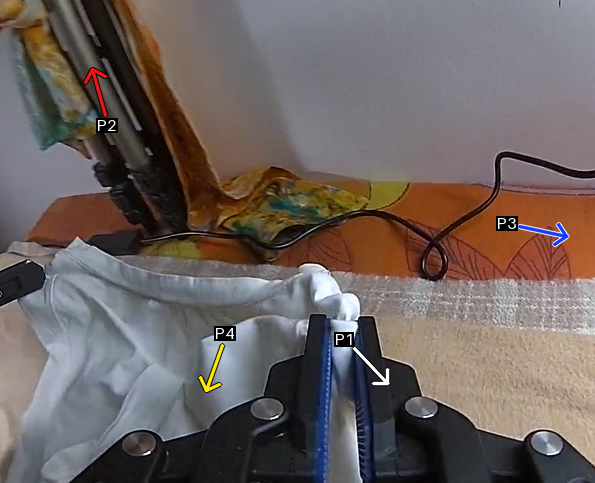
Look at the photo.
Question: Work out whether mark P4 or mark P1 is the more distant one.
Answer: mark P4

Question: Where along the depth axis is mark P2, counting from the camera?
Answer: about 226 millimetres

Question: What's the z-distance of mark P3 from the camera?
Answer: about 211 millimetres

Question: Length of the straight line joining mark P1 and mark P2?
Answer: about 252 millimetres

